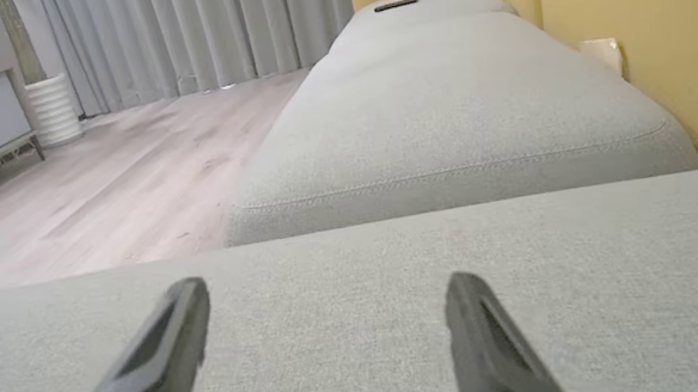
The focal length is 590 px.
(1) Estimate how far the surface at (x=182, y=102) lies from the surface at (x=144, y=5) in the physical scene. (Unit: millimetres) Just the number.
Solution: 686
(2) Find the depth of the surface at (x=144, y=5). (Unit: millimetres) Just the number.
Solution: 3864
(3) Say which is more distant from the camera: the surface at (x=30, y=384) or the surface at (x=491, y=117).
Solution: surface at (x=491, y=117)
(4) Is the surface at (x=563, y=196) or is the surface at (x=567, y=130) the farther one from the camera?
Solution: surface at (x=567, y=130)
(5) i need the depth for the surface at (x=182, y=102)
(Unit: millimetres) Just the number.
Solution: 3802
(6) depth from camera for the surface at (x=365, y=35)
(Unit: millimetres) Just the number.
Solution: 1665
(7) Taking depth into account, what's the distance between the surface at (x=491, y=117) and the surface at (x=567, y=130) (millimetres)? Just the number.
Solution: 92
